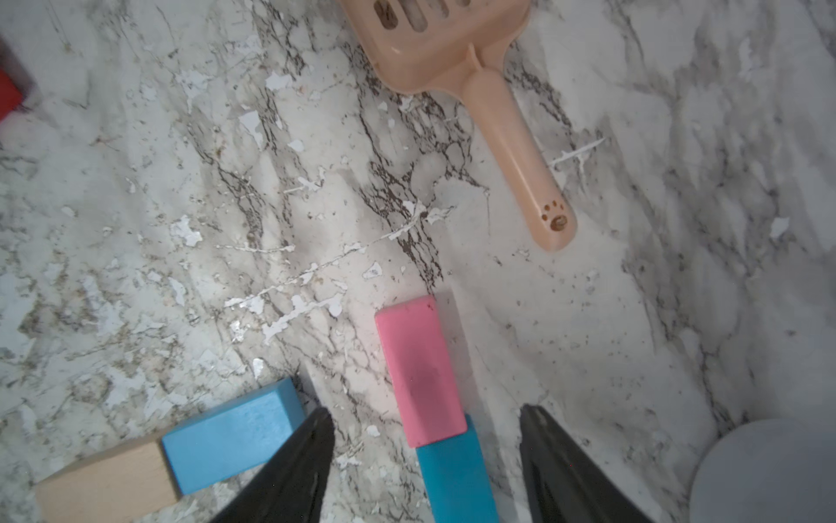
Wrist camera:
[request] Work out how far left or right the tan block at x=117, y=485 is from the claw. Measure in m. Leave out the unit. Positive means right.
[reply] -0.140
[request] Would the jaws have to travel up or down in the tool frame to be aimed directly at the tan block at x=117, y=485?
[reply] down
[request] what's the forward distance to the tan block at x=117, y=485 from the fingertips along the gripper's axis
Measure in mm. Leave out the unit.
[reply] 13
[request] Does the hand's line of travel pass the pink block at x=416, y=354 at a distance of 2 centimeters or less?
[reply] Yes
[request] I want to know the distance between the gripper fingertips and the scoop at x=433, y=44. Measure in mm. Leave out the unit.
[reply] 138
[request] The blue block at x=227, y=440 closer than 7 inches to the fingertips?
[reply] Yes
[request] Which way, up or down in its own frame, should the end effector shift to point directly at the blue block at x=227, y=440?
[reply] down
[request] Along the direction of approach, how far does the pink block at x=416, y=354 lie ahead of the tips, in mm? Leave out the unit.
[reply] 40
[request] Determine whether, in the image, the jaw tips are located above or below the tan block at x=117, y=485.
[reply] Above
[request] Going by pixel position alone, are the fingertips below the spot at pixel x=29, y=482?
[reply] No
